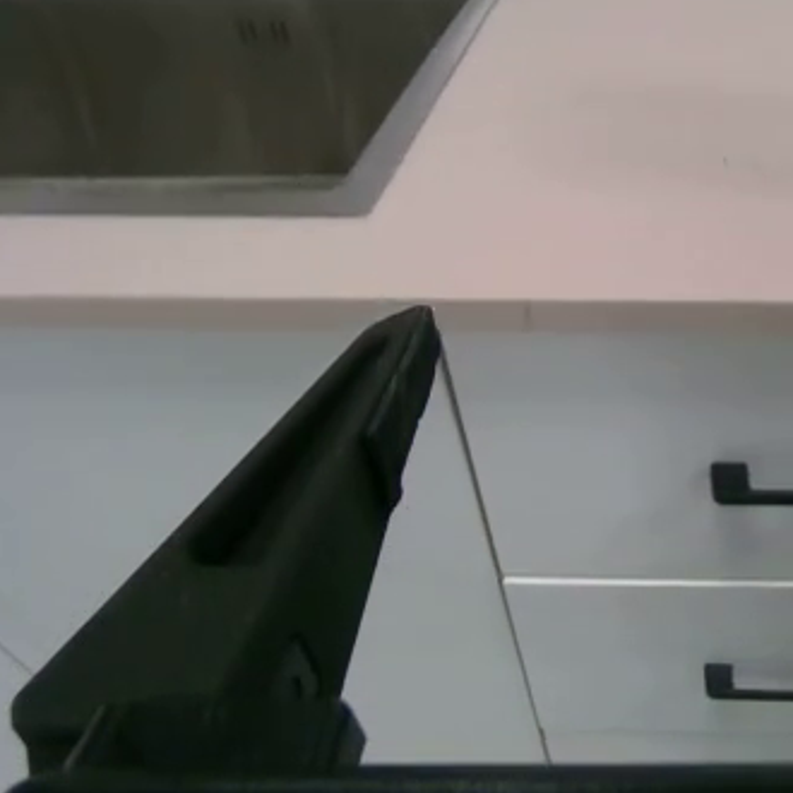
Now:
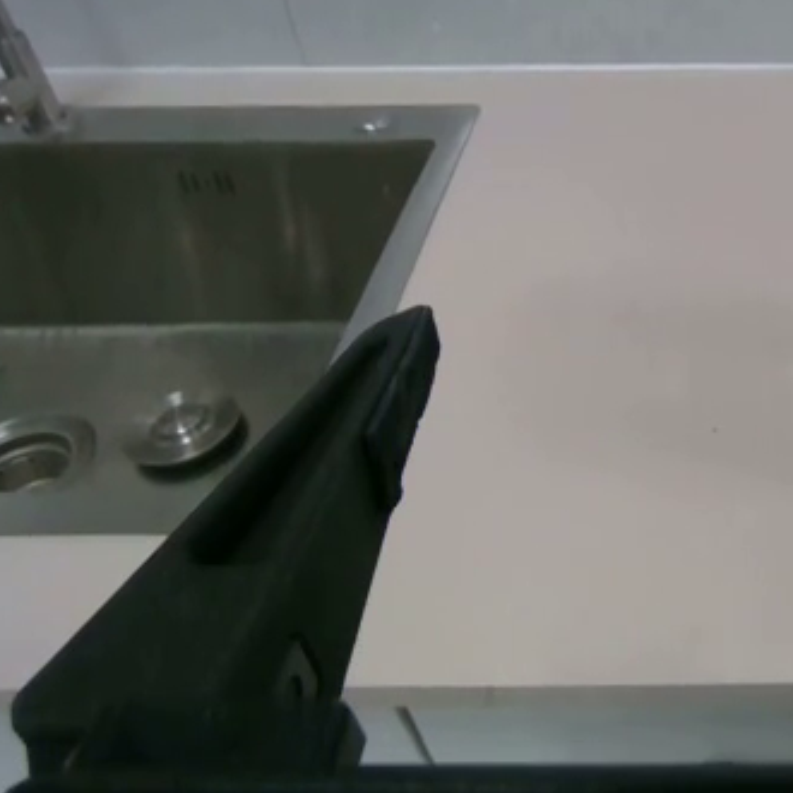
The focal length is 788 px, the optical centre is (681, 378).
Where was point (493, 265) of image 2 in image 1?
[525, 65]
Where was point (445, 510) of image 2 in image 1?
[485, 202]
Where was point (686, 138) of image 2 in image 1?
out of view
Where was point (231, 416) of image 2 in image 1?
hidden
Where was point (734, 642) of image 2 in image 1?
[737, 275]
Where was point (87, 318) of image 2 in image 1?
[145, 169]
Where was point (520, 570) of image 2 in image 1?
[550, 235]
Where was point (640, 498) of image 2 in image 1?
[656, 196]
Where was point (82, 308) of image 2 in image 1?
[141, 159]
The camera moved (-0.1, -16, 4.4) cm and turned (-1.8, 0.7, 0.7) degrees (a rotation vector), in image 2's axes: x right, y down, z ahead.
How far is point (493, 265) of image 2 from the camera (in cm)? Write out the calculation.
Match in image 1: (525, 65)
Lens distortion: small
With the camera's turn undone = (525, 65) rotated by (1.8, -0.7, -0.7) degrees = (509, 37)
Shift in y = 37 - 265 = -228 px
Pixels from centre = 37 - 378 = -341 px
Depth = (focal length * move down - pixels from centre * move ahead) / shift = (788 * (-16) - (-341) * 4.4) / (-228) = (-12608 - (-1500.4)) / (-228) = -11107.6 / (-228) = 48.7 cm
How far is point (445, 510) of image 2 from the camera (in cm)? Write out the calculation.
Match in image 1: (485, 202)
Lens distortion: small
With the camera's turn undone = (485, 202) rotated by (1.8, -0.7, -0.7) degrees = (471, 178)
Shift in y = 178 - 510 = -332 px
Pixels from centre = 178 - 378 = -200 px
Depth = (focal length * move down - pixels from centre * move ahead) / shift = (788 * (-16) - (-200) * 4.4) / (-332) = (-12608 - (-880)) / (-332) = -11728 / (-332) = 35.3 cm
